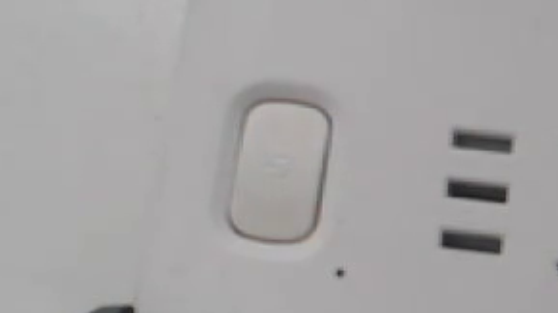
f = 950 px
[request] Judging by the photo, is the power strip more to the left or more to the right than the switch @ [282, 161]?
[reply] right
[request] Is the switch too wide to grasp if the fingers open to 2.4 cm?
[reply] nope
